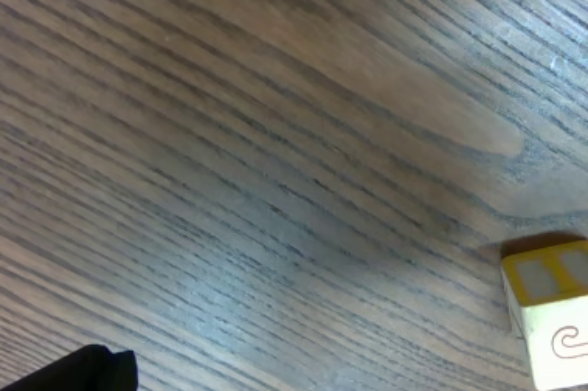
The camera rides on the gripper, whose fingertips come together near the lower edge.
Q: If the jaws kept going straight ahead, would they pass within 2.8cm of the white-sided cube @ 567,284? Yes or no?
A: No.
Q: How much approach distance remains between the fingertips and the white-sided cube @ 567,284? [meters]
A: 0.048m.
